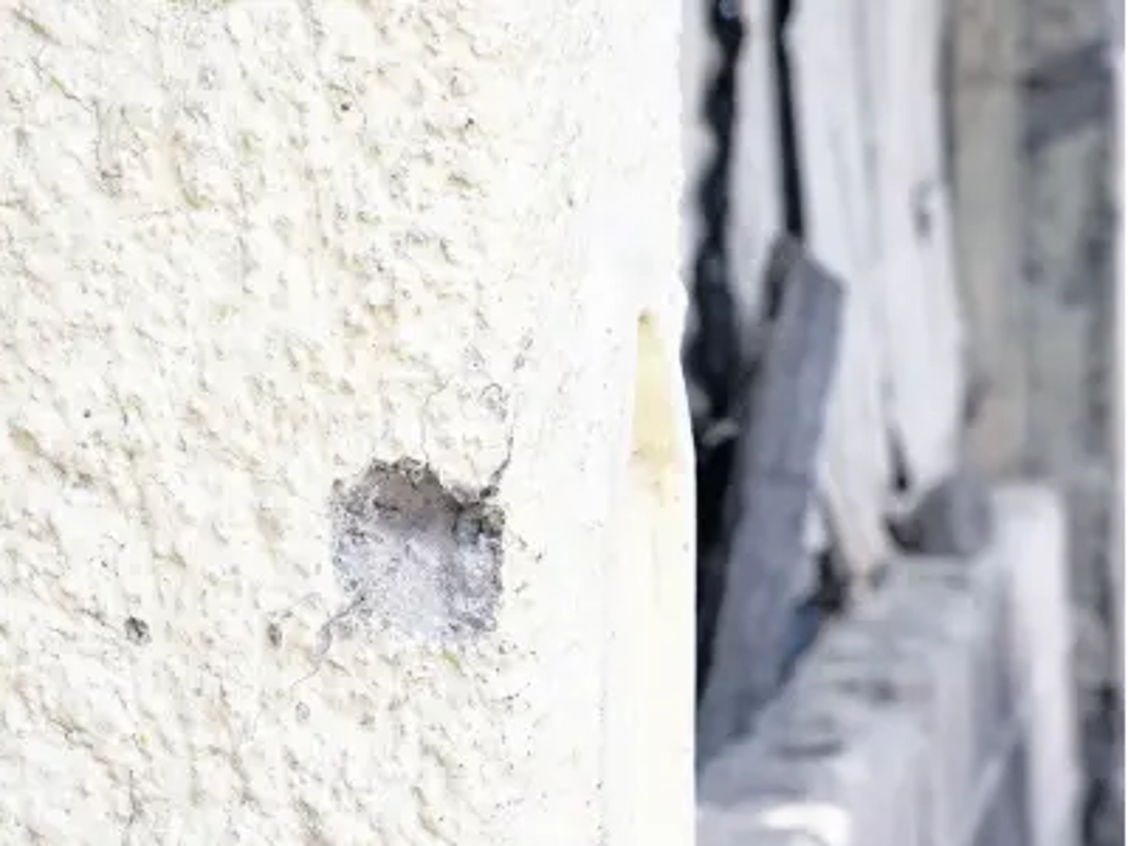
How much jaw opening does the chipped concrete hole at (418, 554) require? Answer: 0.09 meters.
